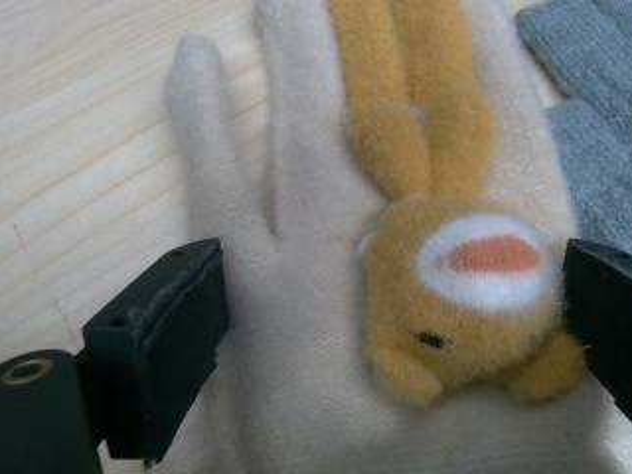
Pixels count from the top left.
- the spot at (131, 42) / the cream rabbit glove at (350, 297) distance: 11.6 centimetres.
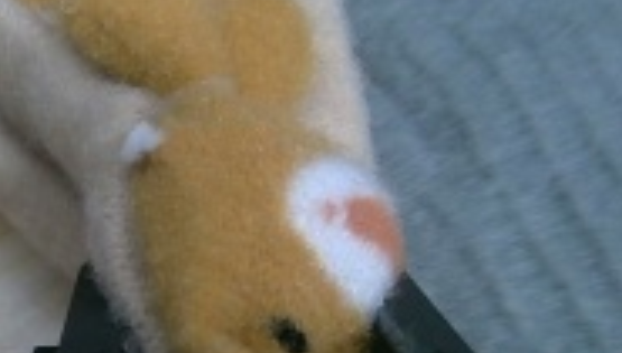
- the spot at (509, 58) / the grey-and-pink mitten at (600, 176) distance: 3.1 centimetres.
